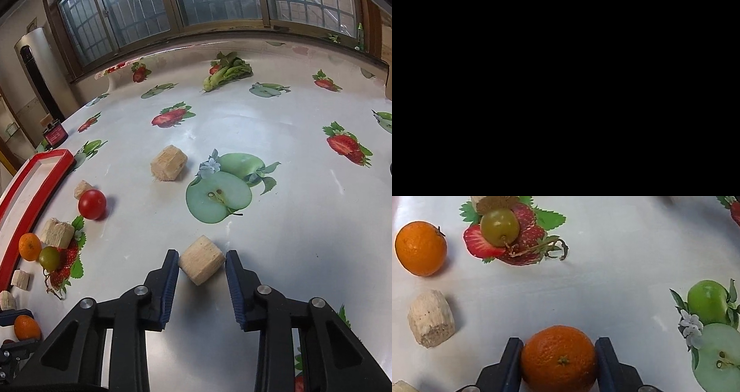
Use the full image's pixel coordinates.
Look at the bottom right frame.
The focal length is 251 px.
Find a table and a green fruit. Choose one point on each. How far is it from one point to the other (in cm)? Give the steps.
Table: at (611, 266), depth ≈ 17.0 cm
Green fruit: at (500, 226), depth ≈ 15.2 cm
Difference across the image ≈ 7.7 cm
Depth difference = 17.0 - 15.2 = 1.8 cm
Total distance = √(difference across the image² + depth difference²) = √(7.7² + 1.8²) = 7.9 cm
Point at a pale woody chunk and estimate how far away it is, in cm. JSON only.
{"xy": [432, 319], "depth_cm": 11.4}
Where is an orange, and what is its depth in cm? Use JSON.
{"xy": [559, 364], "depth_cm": 9.8}
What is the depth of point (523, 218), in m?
0.184
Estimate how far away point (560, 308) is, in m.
0.150
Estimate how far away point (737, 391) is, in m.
0.130
